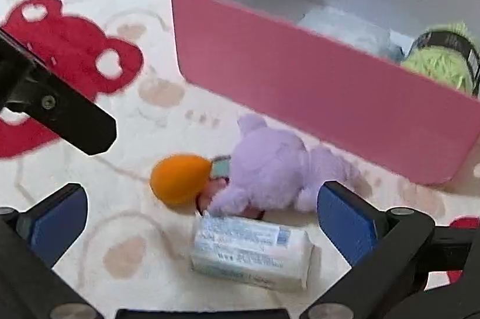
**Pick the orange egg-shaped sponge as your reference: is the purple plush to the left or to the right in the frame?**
right

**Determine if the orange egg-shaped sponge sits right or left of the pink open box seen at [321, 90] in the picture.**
left

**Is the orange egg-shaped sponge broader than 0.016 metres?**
yes

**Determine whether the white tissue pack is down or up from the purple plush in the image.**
down

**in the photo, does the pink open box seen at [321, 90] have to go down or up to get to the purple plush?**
down

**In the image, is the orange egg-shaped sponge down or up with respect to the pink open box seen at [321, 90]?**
down

